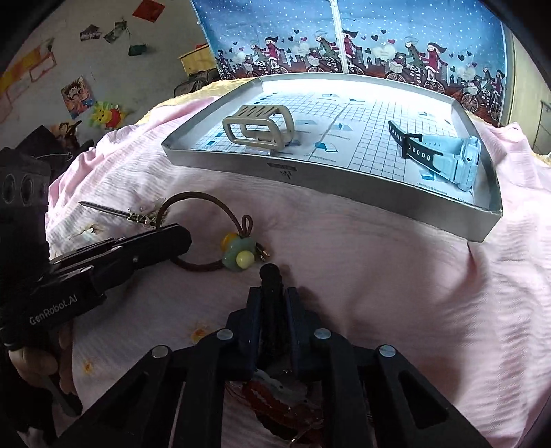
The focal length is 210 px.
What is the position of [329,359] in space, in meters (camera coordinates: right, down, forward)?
(0.020, 0.041, 0.063)

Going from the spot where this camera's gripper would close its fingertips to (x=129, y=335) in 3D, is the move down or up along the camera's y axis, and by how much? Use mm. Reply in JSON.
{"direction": "down", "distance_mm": 28}

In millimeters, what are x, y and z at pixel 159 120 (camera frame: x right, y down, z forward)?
(-202, -216, 298)

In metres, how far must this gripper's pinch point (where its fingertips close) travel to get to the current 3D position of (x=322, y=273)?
0.036

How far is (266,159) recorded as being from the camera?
15.2 centimetres

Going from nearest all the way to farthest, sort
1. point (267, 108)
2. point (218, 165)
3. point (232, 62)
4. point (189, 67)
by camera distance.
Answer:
1. point (267, 108)
2. point (218, 165)
3. point (232, 62)
4. point (189, 67)

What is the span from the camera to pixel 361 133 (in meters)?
0.188

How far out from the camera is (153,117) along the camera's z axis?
0.300 meters

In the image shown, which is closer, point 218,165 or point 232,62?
point 218,165

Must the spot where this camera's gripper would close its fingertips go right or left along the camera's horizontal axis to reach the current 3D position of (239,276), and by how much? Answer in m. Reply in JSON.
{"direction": "left", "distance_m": 0.021}

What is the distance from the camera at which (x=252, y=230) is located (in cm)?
14.5

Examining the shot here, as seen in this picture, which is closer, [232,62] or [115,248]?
[115,248]

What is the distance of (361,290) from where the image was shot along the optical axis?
10.0 cm

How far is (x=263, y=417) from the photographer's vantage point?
0.068 metres

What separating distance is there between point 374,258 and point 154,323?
138 millimetres

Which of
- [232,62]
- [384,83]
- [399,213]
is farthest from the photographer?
[232,62]

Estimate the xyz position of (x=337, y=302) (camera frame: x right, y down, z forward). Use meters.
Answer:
(0.033, 0.031, 0.100)

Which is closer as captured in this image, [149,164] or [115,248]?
[115,248]

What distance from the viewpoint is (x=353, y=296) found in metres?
0.099

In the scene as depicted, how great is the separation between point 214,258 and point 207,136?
0.210 meters

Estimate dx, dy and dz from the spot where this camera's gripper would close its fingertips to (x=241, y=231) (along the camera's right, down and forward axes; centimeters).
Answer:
(-2.1, -4.3, 0.9)

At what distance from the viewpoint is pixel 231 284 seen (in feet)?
0.402

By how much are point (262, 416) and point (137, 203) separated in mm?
236

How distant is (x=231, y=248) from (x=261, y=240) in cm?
2.2

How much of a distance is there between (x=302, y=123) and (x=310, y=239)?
0.541 ft

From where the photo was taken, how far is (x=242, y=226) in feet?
0.463

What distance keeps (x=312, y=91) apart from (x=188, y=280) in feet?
1.076
